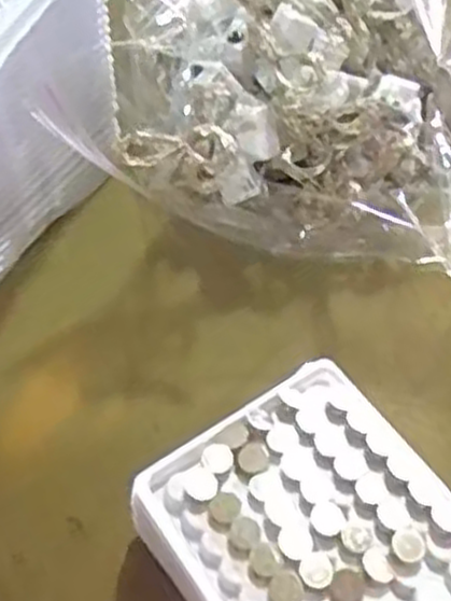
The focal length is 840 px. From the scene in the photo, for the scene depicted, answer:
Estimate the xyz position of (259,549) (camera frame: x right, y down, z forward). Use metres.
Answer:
(0.012, 0.086, 0.301)

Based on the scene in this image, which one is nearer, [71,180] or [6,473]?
[6,473]

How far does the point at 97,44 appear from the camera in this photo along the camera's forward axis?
40.1 centimetres

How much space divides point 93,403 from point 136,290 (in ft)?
0.207

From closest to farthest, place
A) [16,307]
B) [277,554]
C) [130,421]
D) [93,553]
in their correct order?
[277,554] → [93,553] → [130,421] → [16,307]

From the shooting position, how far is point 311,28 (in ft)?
1.290

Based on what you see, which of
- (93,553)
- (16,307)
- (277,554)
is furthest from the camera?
(16,307)

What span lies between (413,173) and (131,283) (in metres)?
0.152

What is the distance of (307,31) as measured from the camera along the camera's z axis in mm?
391

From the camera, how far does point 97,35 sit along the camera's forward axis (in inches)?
15.56

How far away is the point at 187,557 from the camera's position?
309mm

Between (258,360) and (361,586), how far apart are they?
0.399 feet

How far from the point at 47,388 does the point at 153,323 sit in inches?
2.27

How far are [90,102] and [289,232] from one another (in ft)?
0.394

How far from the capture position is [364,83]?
40.5 cm

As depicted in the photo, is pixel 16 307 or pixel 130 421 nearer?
pixel 130 421

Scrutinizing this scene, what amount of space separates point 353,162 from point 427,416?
0.424 ft

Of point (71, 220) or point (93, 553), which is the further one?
point (71, 220)

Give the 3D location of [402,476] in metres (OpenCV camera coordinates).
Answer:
(0.065, 0.064, 0.315)

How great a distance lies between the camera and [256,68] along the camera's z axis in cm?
41.8

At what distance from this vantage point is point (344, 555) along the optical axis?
0.301m

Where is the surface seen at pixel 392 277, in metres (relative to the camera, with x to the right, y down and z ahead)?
(0.083, -0.012, 0.417)

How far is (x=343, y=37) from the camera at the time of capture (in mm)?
390
